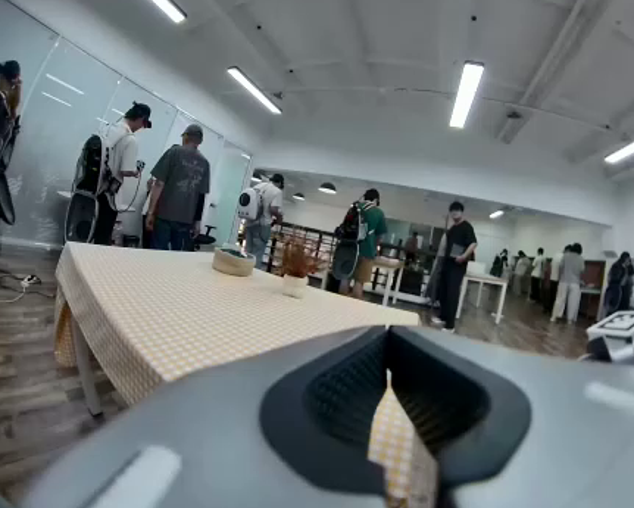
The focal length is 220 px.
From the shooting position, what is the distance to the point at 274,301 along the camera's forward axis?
2.659 feet

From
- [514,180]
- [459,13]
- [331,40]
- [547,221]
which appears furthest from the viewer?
[547,221]

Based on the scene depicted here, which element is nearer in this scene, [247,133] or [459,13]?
[459,13]

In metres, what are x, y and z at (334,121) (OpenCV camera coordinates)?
(0.253, -2.720, 4.098)

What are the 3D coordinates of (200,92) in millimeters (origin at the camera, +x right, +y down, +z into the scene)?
(-2176, -2617, 3191)

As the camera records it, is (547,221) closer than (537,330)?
No

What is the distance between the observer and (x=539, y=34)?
2.826 feet

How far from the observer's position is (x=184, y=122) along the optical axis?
10.732 feet

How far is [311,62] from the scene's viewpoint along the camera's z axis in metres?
2.94

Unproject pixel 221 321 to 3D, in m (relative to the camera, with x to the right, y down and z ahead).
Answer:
(-0.244, 0.173, 0.574)

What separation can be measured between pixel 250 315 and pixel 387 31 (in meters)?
3.40

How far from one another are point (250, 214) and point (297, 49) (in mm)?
2696

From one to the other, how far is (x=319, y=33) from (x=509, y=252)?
6040mm

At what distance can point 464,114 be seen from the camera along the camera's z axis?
1981 millimetres

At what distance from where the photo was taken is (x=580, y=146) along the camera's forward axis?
6.266 ft

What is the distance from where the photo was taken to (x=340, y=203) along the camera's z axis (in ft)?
18.13

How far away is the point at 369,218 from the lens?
242.5 cm

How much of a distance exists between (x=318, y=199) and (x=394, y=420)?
573.4 cm

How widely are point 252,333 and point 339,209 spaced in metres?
5.21

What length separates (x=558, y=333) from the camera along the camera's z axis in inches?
85.65

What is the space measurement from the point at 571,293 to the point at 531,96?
3779 mm

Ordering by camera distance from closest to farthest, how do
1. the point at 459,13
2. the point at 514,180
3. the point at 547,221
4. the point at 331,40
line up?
the point at 459,13 < the point at 331,40 < the point at 514,180 < the point at 547,221
